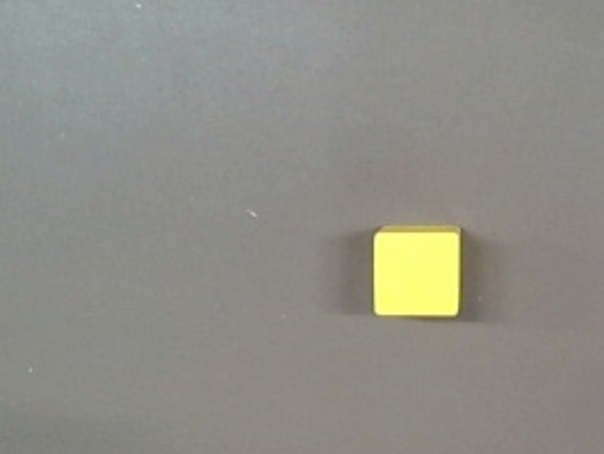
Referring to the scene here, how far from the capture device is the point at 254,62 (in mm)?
570

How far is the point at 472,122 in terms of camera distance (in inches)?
21.55

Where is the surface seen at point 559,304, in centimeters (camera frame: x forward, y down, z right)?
(54.6, 4.9, 16.4)

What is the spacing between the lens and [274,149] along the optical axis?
1.879 feet

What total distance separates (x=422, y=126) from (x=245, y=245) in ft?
0.45

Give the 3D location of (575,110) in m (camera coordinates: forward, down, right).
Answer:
(0.534, -0.071, 0.168)

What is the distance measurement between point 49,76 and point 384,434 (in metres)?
0.32

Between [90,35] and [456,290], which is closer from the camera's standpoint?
[456,290]

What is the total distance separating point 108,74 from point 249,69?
0.09 m

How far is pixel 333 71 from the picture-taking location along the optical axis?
1.842 ft

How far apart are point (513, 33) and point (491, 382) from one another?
21.9 cm

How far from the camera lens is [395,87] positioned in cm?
55.5

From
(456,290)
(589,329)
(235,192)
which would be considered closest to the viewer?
(456,290)

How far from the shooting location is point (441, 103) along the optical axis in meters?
0.55

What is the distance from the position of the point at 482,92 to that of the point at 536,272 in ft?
0.38

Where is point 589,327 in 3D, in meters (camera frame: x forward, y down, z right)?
(0.544, 0.064, 0.184)

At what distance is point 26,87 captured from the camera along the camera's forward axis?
0.60 m

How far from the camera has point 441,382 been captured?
1.855 feet

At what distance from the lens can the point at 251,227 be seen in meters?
0.58

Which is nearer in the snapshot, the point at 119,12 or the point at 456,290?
the point at 456,290

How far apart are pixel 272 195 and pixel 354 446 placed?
0.571 ft

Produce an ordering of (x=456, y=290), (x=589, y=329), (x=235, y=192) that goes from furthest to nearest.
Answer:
(x=235, y=192)
(x=589, y=329)
(x=456, y=290)

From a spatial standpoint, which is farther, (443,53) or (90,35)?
(90,35)
